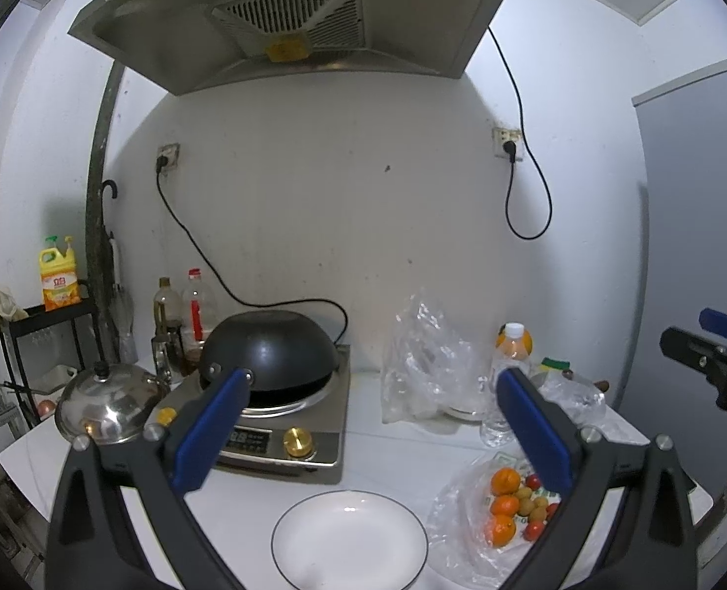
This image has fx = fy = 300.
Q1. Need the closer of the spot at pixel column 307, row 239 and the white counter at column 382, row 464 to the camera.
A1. The white counter at column 382, row 464.

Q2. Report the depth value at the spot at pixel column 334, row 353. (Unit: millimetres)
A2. 640 millimetres.

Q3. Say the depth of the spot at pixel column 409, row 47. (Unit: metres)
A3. 0.559 metres.

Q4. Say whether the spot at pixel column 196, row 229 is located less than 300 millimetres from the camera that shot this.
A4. No.

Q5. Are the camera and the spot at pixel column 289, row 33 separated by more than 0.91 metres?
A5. No.

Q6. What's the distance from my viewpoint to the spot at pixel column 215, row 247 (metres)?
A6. 0.763 metres.

